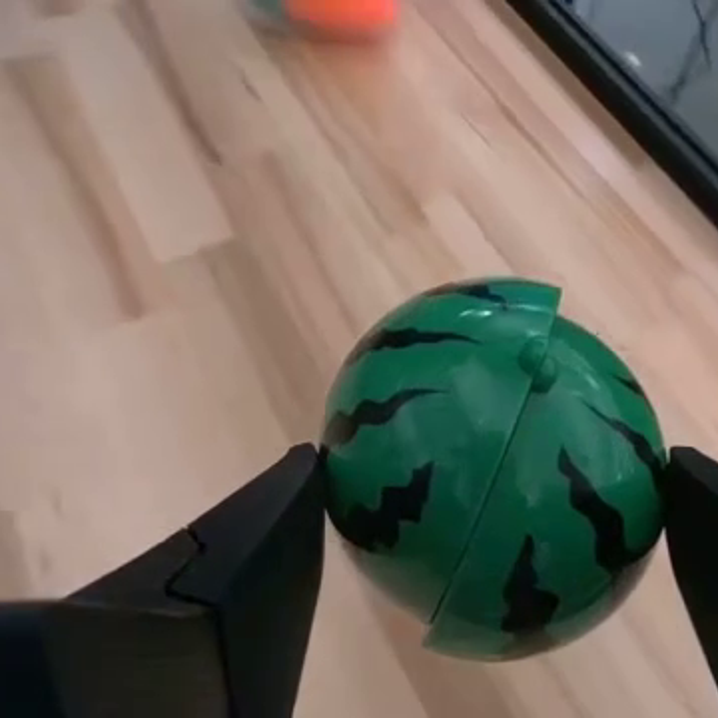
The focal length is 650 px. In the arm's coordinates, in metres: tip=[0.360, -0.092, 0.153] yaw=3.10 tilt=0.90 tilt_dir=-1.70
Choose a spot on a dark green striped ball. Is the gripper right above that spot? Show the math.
Dark green striped ball: pixel (493, 463)
Where the gripper would land: (510, 475)
Gap right in the image ≈ -0.007 m
Gap up in the image ≈ -0.005 m
Image right, in the arm's axes = (cos(yaw), sin(yaw)) = (cos(3.10), sin(3.10)) = (-0.999, 0.042)
Image up, in the arm's axes = (-sin(yaw), cos(yaw)) = (-0.042, -0.999)
Move = gap right × image right + gap up × image up = -0.007 × (-0.999, 0.042) + (-0.005) × (-0.042, -0.999) = (0.007, 0.005) m
Target = tip + move = (0.360, -0.092) + (0.007, 0.005) = (0.367, -0.087) m
Length of the move = √(0.007² + 0.005²) = 0.009 m
Lined up (within 0.02 m)? 0.009 < 0.02, so yes
